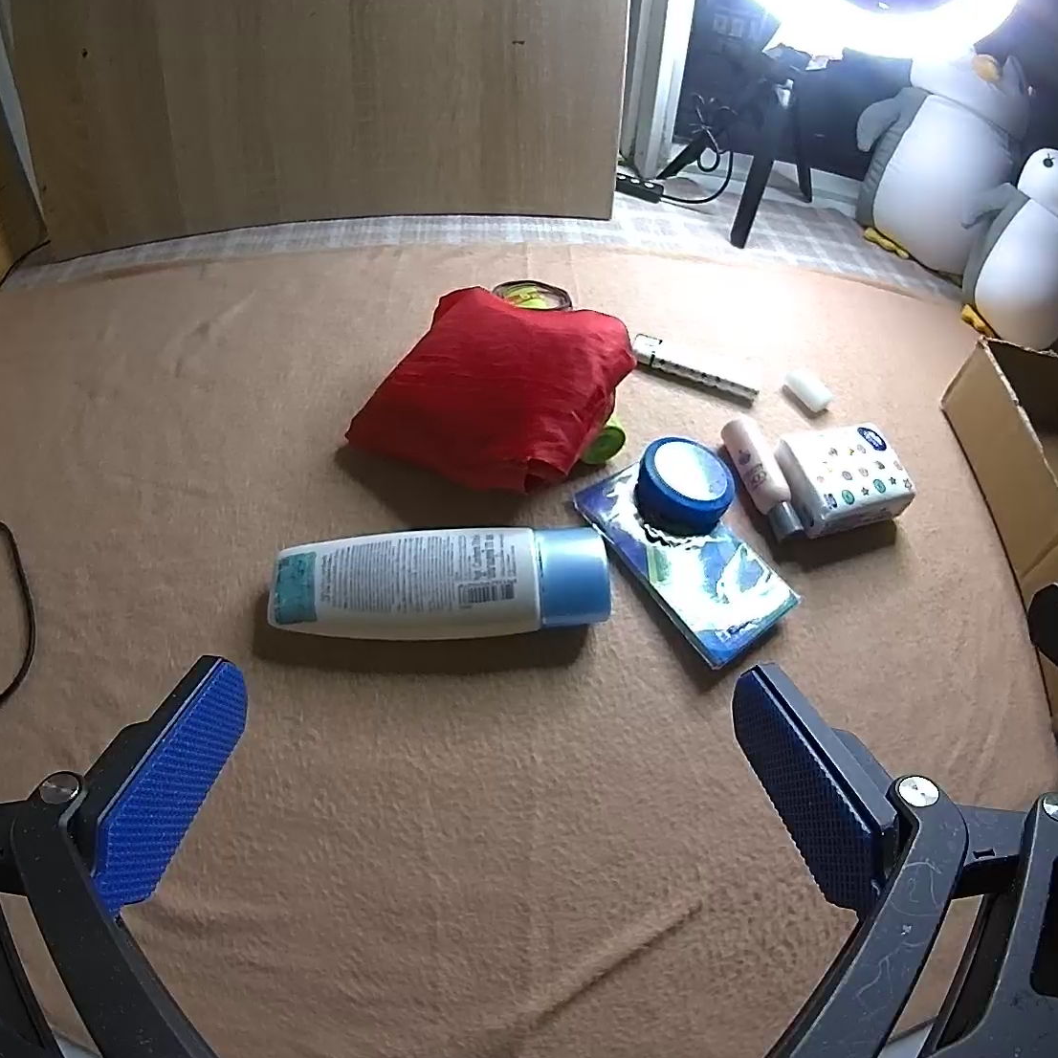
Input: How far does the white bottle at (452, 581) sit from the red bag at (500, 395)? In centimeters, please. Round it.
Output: 9 cm
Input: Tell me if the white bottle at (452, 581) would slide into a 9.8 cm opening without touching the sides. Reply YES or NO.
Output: YES
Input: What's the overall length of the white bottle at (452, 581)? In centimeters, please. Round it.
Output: 14 cm
